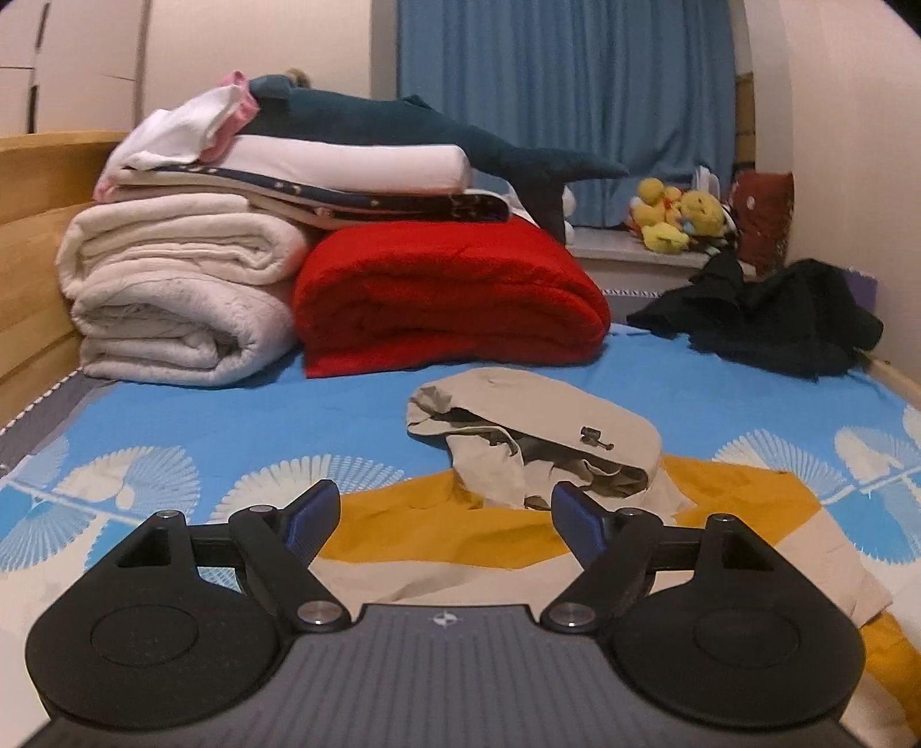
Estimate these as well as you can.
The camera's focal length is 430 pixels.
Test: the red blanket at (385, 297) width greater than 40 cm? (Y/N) N
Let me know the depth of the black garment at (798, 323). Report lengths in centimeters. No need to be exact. Approximately 76 cm
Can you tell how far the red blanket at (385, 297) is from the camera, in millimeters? Approximately 705 mm
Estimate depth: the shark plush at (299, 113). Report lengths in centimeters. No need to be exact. Approximately 76 cm
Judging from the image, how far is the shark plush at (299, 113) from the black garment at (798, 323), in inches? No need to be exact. Approximately 49 in
